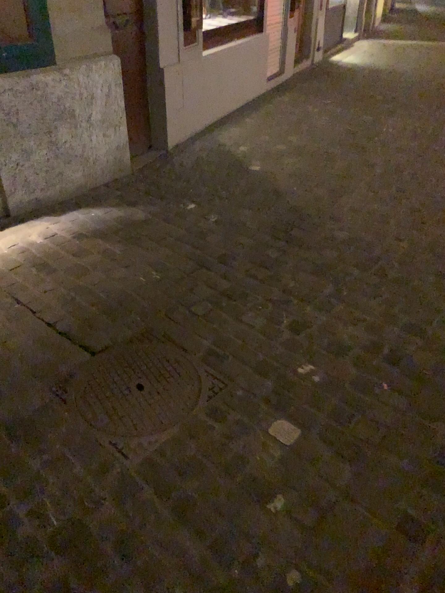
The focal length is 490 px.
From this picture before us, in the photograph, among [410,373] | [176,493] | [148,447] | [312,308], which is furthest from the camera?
[312,308]

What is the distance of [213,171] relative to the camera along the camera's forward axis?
3770 mm

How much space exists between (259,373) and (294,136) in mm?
3300

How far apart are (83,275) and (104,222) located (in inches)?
24.2

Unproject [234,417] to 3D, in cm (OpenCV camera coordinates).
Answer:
(4, 45, 174)

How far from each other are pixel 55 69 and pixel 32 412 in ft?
6.90

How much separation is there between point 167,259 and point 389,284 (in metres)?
1.16

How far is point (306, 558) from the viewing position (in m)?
1.32

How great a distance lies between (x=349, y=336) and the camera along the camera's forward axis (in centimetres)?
214

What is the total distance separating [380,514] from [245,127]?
407 cm

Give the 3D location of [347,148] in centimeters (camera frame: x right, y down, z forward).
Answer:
(114, -128, 445)

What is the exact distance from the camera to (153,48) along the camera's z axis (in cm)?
366

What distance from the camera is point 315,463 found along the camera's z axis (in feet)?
5.19

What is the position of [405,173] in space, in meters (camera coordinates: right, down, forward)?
(1.47, -0.93, 3.92)

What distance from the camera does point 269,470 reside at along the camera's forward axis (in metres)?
1.55

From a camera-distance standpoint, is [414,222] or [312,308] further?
[414,222]

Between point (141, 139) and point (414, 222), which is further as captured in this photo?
point (141, 139)

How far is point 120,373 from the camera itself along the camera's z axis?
1.90 metres

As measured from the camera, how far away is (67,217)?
303 cm

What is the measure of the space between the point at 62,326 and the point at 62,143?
1.47 meters

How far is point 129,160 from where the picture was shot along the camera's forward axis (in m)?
3.67

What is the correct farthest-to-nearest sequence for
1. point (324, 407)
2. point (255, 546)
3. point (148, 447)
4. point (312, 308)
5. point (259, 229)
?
point (259, 229) → point (312, 308) → point (324, 407) → point (148, 447) → point (255, 546)

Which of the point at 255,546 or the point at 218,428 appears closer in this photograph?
the point at 255,546
